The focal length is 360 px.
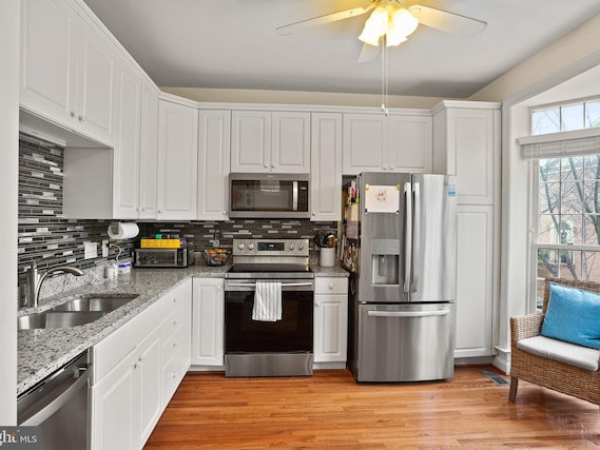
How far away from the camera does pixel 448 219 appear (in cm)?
289

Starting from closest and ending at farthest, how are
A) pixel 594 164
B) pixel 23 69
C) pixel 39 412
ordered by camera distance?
pixel 39 412, pixel 23 69, pixel 594 164

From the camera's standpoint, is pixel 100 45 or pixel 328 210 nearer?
pixel 100 45

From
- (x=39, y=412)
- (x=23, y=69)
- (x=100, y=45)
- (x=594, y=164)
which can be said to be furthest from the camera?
(x=594, y=164)

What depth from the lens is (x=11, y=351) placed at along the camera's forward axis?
715 millimetres

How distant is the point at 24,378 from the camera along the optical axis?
1.02 m

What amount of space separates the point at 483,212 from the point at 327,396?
2.02m

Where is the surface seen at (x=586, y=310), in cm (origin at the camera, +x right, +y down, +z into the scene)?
(193, 57, 242)

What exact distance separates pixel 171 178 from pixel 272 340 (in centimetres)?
161

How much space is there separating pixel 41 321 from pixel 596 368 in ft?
10.0

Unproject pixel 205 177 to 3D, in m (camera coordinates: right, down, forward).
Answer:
(-0.84, -0.42, 3.26)

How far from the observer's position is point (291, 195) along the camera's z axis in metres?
3.25

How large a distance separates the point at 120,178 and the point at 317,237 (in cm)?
184

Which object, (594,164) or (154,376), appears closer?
(154,376)

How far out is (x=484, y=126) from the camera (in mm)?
3152

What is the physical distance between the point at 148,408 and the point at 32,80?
163 centimetres

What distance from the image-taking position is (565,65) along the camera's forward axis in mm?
2503

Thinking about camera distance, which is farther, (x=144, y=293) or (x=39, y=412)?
(x=144, y=293)

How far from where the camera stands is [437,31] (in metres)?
2.43

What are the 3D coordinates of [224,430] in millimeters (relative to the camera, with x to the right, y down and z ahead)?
(-458, 1245, 2213)

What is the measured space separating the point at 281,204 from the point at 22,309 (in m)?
1.97

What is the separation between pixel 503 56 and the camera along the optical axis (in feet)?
9.19

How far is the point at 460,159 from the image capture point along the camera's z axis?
3.13m
